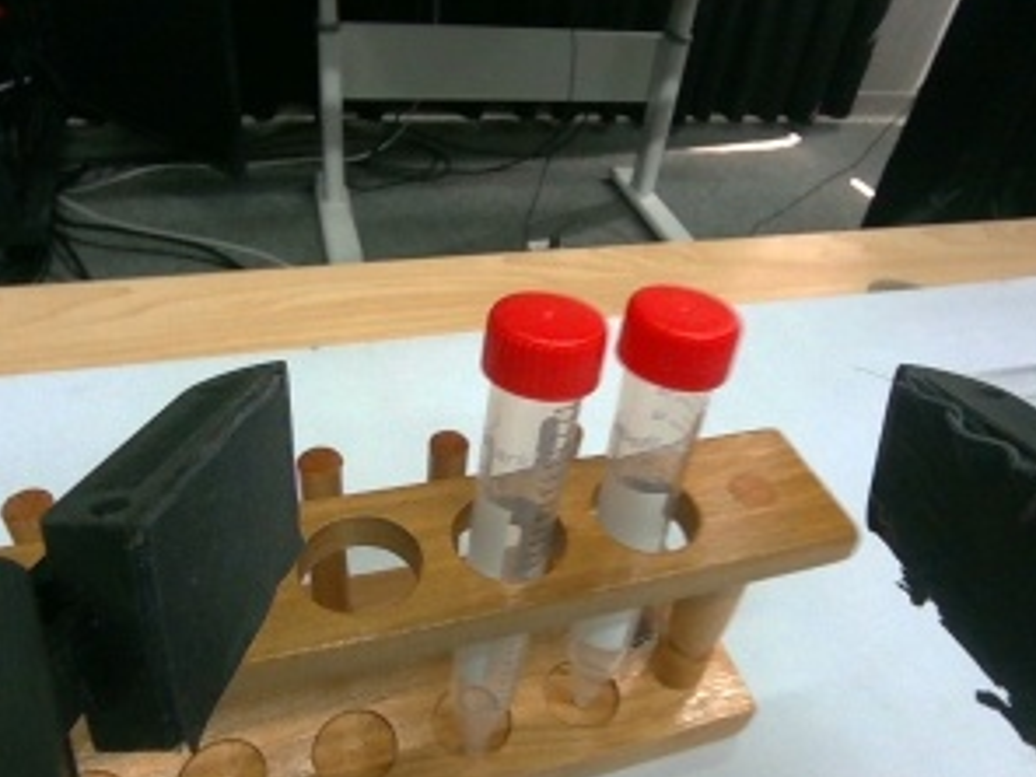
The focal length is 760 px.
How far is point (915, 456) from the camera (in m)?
0.086
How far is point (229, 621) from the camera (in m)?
0.081
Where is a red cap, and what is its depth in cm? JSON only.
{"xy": [547, 330], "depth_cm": 12.5}
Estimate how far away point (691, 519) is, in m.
0.163
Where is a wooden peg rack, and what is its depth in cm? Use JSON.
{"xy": [330, 722], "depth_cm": 18.9}
